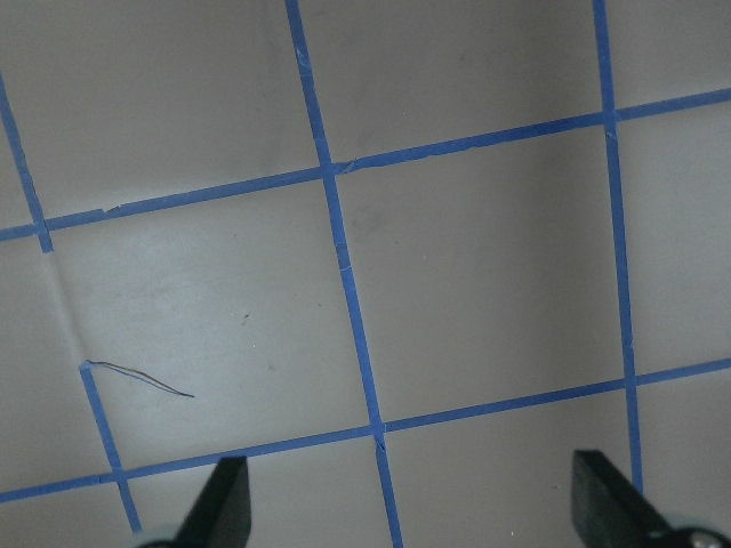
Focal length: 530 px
What is the depth value of pixel [233, 249]? Reply in plain English.

The z-distance from the camera to pixel [233, 249] is 454 millimetres.

I'd like the distance from the camera to pixel [419, 285]. Reply in plain English.

The depth of pixel [419, 285] is 465 millimetres.

Could you estimate how far pixel [297, 249] is from the camera? Reply in plain English.

Along the camera's viewing axis, pixel [297, 249] is 455 millimetres out.

Less than 200 millimetres from the camera: is that where pixel [498, 21] is?

No.

How far away from the viewer does pixel [210, 219] sit? Reply in plain English.

The image puts pixel [210, 219] at a depth of 447 millimetres.

How far are pixel [419, 285] and pixel [498, 21] from each other? Reply in plain English.

The Euclidean distance from pixel [419, 285] to pixel [498, 21] measures 223 millimetres.

